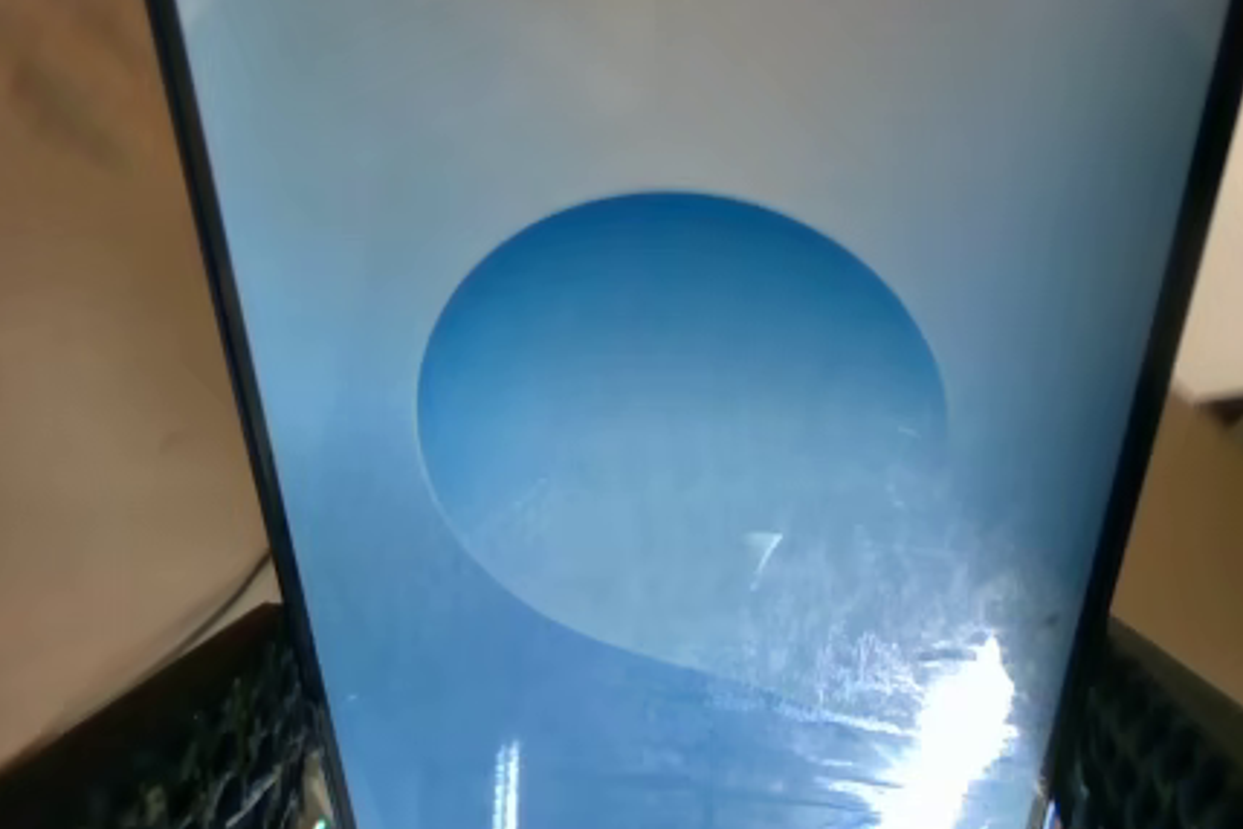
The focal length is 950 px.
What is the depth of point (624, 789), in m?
0.092
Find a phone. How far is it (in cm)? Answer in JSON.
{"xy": [705, 108], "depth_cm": 6.7}
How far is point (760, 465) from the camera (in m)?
0.078
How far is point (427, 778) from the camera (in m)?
0.093
